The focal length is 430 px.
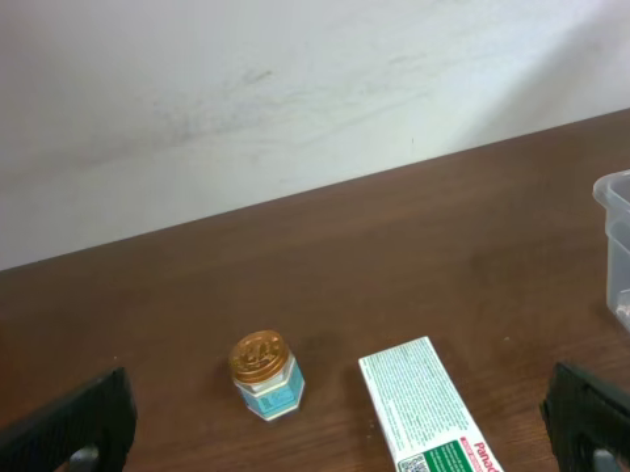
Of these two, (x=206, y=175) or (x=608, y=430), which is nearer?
(x=608, y=430)

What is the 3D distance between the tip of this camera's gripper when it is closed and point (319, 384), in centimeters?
23.3

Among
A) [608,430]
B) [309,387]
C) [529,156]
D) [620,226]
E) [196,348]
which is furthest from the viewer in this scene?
[529,156]

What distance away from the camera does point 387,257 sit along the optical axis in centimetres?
43.1

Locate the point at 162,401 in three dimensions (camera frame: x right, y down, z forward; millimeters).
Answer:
(-121, 133, 347)

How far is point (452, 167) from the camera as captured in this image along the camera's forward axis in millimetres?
571

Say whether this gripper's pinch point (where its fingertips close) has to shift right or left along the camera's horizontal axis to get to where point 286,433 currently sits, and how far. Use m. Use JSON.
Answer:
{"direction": "left", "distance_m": 0.024}

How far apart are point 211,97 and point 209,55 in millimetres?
51

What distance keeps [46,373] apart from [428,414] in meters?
0.38

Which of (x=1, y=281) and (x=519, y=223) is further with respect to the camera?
(x=1, y=281)

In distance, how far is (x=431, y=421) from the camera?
22.9cm

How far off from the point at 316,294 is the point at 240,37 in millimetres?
330

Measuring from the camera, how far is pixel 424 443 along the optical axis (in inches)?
8.62

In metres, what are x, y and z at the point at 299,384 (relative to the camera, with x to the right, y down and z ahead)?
(-0.010, 0.106, 0.304)

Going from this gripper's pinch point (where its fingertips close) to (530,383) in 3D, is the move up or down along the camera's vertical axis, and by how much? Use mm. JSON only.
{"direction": "down", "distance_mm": 62}

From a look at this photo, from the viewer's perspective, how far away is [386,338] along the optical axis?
0.34 metres

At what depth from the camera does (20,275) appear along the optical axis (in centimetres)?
64.9

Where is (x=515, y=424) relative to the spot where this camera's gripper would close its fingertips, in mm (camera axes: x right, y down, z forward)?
(114, 79, 150)

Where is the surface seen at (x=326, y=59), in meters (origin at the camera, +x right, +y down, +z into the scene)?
(0.015, -0.222, 0.537)

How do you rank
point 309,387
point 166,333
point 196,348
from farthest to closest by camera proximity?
point 166,333
point 196,348
point 309,387

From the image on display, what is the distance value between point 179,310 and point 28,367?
0.16 meters

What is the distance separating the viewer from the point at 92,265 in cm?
61.2

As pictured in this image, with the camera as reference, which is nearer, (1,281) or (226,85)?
(226,85)

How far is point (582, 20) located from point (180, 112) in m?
0.53

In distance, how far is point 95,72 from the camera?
0.54 meters

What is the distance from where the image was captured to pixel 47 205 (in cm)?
62.6

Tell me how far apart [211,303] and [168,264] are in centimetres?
13.4
